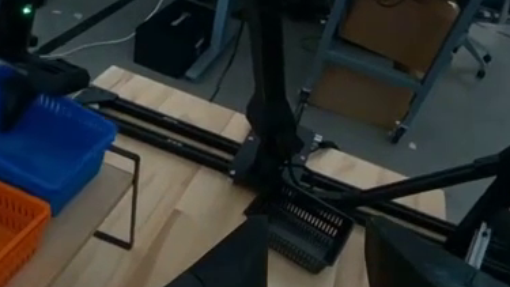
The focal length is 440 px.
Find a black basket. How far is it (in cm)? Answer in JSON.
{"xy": [310, 227], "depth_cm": 75.2}
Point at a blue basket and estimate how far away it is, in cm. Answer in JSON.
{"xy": [44, 157], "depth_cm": 51.2}
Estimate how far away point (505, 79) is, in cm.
375.4
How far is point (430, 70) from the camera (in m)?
2.33
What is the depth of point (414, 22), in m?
2.24
